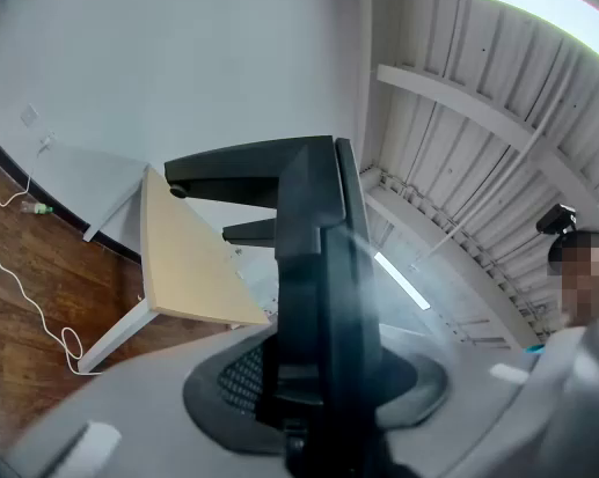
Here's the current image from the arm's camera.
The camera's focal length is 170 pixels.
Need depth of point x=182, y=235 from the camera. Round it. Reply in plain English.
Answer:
Depth: 0.9 meters.
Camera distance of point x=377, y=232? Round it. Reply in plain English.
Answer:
Depth: 3.1 meters.
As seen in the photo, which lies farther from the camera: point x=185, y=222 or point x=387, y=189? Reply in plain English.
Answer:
That would be point x=387, y=189.
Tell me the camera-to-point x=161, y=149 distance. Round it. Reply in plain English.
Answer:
Maybe 0.8 meters.
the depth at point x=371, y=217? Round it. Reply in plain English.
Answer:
I'd say 3.0 meters.
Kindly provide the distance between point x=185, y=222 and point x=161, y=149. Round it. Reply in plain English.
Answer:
Straight line: 0.5 meters.
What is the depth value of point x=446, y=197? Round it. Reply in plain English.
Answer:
Estimated at 1.5 meters.
